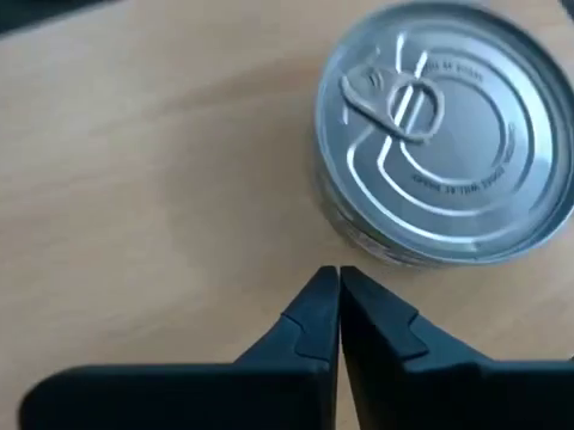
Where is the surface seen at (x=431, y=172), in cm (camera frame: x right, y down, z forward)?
(4.3, -1.3, 11.3)

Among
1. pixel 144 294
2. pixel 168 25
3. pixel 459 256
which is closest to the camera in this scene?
pixel 459 256

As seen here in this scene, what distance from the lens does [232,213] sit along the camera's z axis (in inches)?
5.37

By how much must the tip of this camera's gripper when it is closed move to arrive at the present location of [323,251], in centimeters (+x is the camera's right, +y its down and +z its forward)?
(-0.3, -0.6, 2.7)

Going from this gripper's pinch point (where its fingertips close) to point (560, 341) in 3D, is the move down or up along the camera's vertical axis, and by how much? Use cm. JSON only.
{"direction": "down", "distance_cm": 2.8}

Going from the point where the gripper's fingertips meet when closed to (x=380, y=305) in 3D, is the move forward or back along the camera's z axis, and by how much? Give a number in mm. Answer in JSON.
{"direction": "back", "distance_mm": 31}

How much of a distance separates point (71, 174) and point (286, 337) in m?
0.107

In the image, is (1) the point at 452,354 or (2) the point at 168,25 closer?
(1) the point at 452,354

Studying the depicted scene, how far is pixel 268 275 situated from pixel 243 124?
5.6 cm

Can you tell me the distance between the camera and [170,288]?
0.425 feet

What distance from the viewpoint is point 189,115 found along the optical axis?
0.143 meters

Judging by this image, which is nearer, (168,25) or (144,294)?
(144,294)

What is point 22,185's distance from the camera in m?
0.134

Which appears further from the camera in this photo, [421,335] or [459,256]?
[459,256]

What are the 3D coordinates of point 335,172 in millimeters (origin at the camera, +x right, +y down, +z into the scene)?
(14, -12, 110)

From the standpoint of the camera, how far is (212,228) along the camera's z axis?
135 millimetres

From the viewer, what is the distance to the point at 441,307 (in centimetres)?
13.5

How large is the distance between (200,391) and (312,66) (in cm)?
13.9

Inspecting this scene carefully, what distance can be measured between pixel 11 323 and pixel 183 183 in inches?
2.71

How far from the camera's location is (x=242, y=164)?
0.140m

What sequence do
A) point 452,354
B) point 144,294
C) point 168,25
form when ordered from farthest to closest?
point 168,25, point 144,294, point 452,354

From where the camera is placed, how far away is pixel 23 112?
0.139 meters

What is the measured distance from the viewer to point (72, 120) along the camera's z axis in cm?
14.0

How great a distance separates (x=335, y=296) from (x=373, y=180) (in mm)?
42

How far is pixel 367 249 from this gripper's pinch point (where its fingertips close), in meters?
0.025

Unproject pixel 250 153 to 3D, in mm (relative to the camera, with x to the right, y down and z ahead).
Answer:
(-13, -22, 141)

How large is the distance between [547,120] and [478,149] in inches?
1.06
